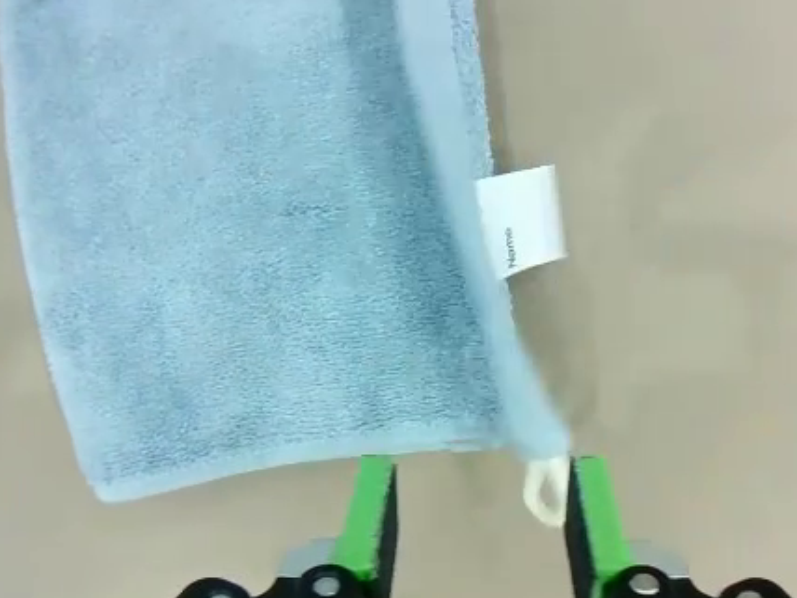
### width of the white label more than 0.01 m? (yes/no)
Yes.

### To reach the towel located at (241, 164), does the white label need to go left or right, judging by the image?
left

